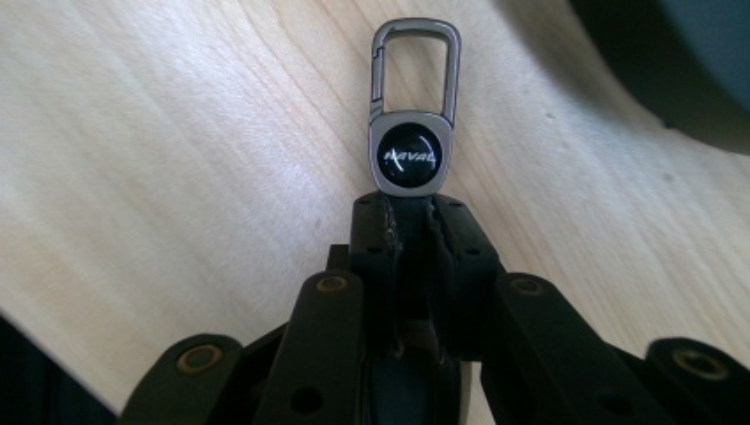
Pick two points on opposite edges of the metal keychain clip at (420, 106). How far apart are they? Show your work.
Physical size ≈ 1.7 cm
Endpoints: (371, 105), (453, 108)
Size in the image = √((453 - 371)² + (108 - 105)²) = 82 px
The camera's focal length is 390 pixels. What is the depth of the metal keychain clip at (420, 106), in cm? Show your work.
Distance from the camera = focal length · physical size / size in the image = 390 · 1.7 / 82 = 8.1 cm
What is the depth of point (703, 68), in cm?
7.4
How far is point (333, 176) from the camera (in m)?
0.113
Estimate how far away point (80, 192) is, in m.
0.116
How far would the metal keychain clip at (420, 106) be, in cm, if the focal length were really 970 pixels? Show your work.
Distance from the camera = focal length · physical size / size in the image = 970 · 1.7 / 82 = 20.1 cm
